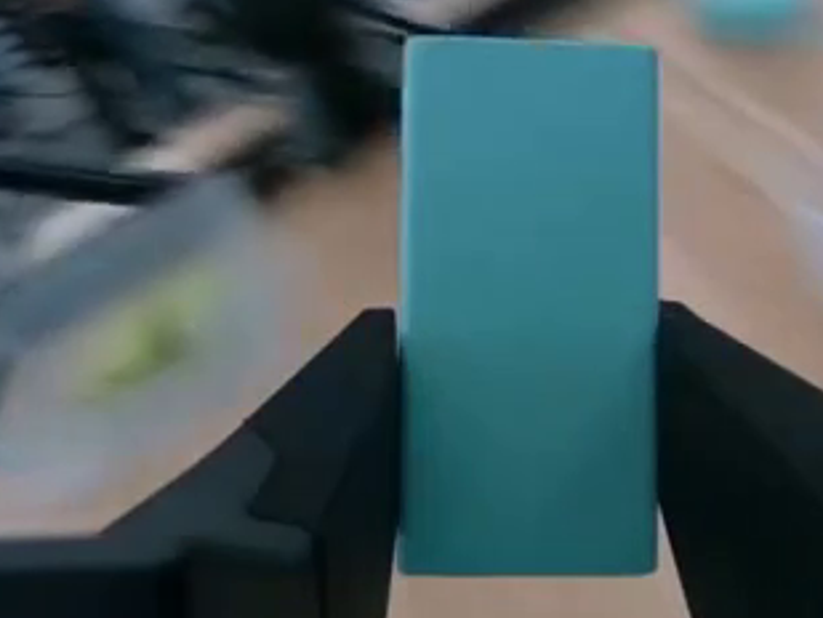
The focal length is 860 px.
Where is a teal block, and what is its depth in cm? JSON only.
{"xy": [531, 113], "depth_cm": 9.3}
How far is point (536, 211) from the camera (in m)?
0.092
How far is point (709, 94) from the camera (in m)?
0.519
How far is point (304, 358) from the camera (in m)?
0.514
